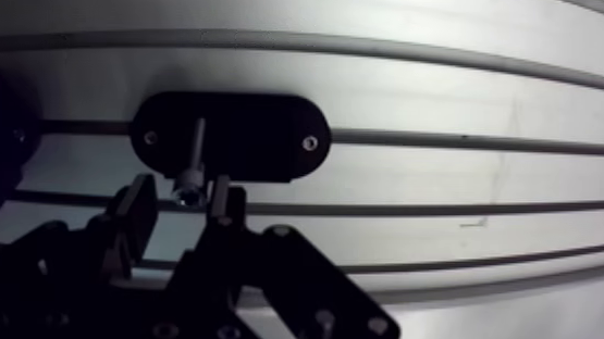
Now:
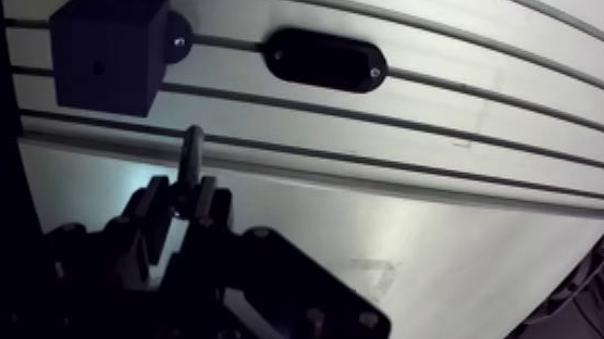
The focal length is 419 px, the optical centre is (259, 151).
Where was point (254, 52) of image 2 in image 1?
[121, 136]
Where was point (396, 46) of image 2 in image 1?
[341, 93]
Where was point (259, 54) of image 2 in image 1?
[128, 139]
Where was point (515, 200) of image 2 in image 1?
[554, 277]
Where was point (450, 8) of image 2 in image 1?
[420, 15]
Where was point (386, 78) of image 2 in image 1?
[333, 148]
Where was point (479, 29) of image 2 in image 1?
[474, 43]
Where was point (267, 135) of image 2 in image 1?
[176, 250]
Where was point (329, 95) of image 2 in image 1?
[251, 185]
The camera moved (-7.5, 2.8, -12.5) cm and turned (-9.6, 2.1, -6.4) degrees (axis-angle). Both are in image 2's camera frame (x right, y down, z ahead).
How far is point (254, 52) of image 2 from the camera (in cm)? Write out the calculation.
Same point in image 1: (121, 136)
Lens distortion: small
With the camera's turn undone = (121, 136) rotated by (9.6, -2.1, 6.4) degrees = (107, 47)
Shift in x = 107 - 254 = -147 px
Pixels from centre = 107 - 259 = -152 px
Depth = (focal length * move right - pixels from centre * move ahead) / shift = (419 * (-7.5) - (-152) * (-12.5)) / (-147) = (-3142.5 - 1900) / (-147) = -5042.5 / (-147) = 34.3 cm
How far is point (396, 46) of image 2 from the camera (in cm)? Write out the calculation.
Same point in image 1: (341, 93)
Lens distortion: too large to triangulate
Estimated depth: about 33.3 cm
